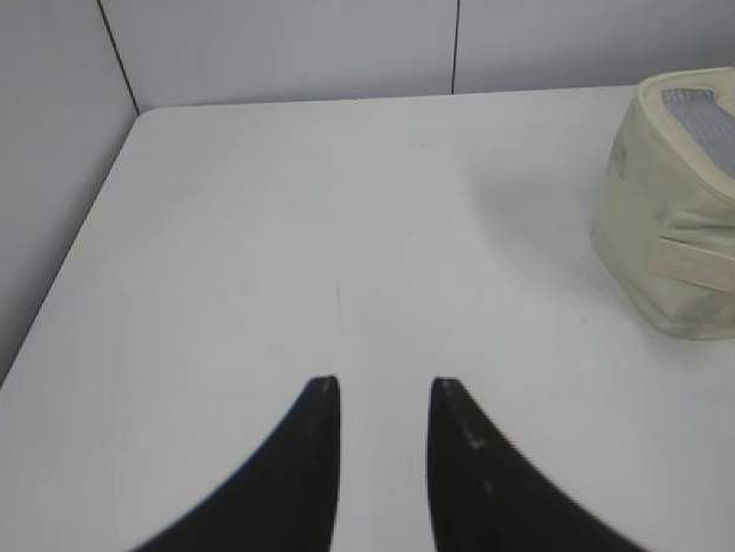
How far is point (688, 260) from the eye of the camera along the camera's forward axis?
393 millimetres

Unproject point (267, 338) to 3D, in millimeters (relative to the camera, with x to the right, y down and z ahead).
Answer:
(-78, 48, 459)

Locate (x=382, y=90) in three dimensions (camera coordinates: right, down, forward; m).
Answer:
(0.019, -0.234, 0.735)

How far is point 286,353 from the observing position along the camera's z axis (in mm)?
448

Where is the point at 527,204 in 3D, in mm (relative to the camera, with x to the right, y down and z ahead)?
(151, -68, 553)

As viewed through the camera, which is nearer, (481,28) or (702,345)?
(702,345)

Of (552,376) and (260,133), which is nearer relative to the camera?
(552,376)

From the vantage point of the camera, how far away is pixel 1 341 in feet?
1.57

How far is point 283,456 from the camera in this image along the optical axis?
8.7 cm

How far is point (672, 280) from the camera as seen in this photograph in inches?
16.28

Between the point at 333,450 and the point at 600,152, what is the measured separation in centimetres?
57.4

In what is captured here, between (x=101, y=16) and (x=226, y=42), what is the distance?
13.6 cm

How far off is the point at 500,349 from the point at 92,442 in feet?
0.96

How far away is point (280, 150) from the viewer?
63.7 cm

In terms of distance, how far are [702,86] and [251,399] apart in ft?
1.29

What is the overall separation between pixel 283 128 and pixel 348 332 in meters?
0.31

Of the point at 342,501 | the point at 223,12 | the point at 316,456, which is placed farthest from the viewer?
the point at 223,12

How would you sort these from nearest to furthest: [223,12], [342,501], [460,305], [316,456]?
[316,456]
[342,501]
[460,305]
[223,12]

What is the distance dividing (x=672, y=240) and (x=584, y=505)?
182 mm

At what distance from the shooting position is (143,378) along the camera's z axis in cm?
44.0

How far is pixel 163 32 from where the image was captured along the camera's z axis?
26.02 inches

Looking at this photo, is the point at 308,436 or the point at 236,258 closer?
the point at 308,436

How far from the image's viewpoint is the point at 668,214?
38.9cm
